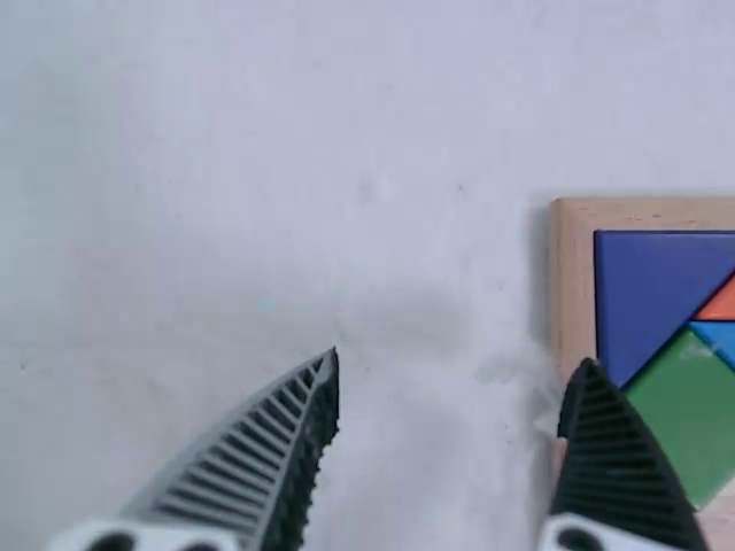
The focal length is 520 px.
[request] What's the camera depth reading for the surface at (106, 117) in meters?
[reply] The photo places the surface at (106, 117) at a depth of 0.169 m.
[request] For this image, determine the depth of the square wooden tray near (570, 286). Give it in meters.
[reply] Measured from the camera, the square wooden tray near (570, 286) is 0.150 m away.
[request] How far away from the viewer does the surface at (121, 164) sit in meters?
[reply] From where the picture was taken, the surface at (121, 164) is about 0.167 m away.
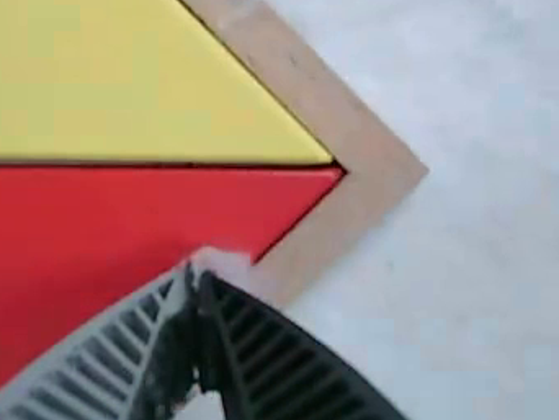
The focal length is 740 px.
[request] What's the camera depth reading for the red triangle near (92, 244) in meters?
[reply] The photo places the red triangle near (92, 244) at a depth of 0.143 m.
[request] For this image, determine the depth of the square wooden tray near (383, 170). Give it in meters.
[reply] Measured from the camera, the square wooden tray near (383, 170) is 0.138 m away.
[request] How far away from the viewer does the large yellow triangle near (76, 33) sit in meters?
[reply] From where the picture was taken, the large yellow triangle near (76, 33) is about 0.136 m away.
